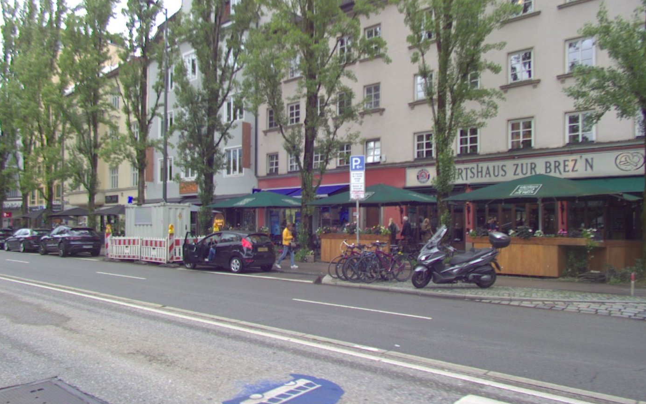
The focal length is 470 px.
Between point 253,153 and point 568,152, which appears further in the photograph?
point 253,153

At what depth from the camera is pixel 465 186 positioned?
74.0 feet

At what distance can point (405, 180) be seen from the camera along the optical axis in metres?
24.5

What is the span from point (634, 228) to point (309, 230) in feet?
44.5

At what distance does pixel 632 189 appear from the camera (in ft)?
57.8

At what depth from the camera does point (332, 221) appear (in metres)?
37.1

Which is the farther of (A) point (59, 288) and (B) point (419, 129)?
(B) point (419, 129)

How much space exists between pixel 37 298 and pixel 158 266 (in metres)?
10.4

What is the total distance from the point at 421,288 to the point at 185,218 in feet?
39.1

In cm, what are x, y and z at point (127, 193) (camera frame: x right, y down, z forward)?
(-1796, -79, 4196)

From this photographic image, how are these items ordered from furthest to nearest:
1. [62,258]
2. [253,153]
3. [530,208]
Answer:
[253,153] → [62,258] → [530,208]

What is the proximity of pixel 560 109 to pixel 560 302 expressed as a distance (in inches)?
506

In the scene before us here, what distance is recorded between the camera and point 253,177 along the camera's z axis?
31.7 metres

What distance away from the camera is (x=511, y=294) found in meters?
10.9

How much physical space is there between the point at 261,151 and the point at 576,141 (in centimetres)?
1858

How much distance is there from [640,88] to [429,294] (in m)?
6.82

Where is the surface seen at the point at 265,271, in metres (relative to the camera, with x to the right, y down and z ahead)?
(-2.11, 2.46, 16.85)

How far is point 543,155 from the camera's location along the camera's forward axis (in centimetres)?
2048

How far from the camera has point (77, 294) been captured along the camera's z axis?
9.54 m

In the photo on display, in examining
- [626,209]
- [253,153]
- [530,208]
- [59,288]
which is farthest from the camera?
[253,153]

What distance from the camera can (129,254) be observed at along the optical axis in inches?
789

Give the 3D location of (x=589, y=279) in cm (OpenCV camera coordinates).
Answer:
(588, 166, 1063)
